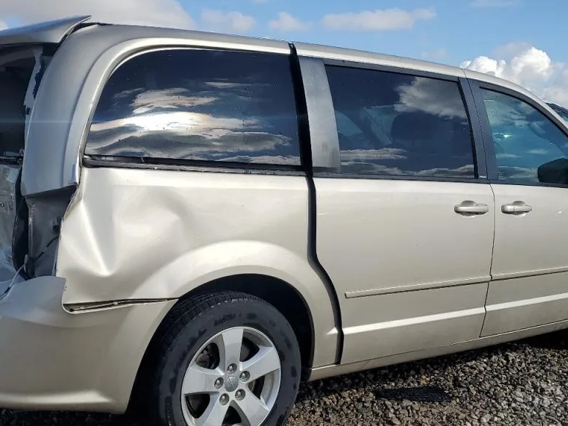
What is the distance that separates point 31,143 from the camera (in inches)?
111

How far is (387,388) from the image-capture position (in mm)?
4154

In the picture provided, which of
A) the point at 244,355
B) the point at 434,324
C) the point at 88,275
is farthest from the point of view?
the point at 434,324

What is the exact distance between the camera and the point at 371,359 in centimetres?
364

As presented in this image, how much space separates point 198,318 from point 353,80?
1.46 meters

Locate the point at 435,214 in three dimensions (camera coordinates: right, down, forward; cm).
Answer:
(77, 1, 372)

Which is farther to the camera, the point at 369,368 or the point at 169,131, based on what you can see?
the point at 369,368

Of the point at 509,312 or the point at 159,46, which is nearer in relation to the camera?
the point at 159,46

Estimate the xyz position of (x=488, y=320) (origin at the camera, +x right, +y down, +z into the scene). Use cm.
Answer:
(116, 61, 411)

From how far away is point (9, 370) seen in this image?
8.99ft

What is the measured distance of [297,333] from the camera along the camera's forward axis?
3441 millimetres

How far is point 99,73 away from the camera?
9.43 ft

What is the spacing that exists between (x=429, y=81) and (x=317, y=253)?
132cm

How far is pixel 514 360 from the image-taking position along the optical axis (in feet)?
15.5

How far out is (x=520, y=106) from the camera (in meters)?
4.50

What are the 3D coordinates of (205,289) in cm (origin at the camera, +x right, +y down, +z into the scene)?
(-33, 32, 305)

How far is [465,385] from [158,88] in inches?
99.0

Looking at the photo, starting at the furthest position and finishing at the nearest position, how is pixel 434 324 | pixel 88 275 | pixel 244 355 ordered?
pixel 434 324 → pixel 244 355 → pixel 88 275

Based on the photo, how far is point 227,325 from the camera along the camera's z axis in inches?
119

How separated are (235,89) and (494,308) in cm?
198

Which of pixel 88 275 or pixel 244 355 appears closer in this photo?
pixel 88 275

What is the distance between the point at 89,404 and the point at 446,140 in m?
2.31

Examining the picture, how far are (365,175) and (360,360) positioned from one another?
3.01 ft
